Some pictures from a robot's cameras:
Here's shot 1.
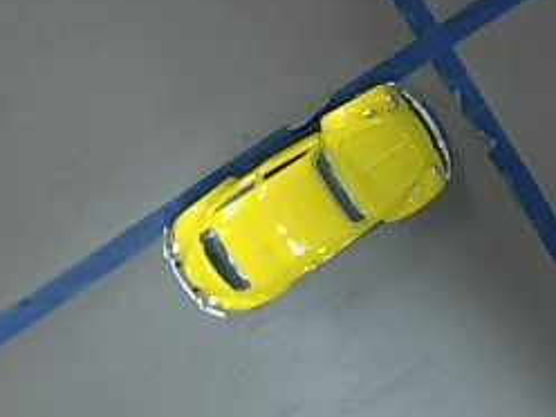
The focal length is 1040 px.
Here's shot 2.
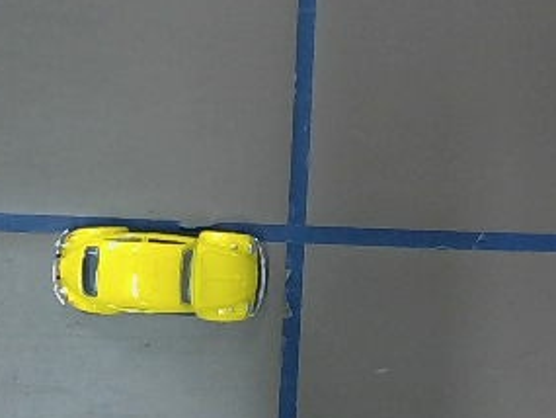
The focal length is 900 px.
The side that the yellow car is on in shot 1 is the right.
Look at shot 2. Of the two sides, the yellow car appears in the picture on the left.
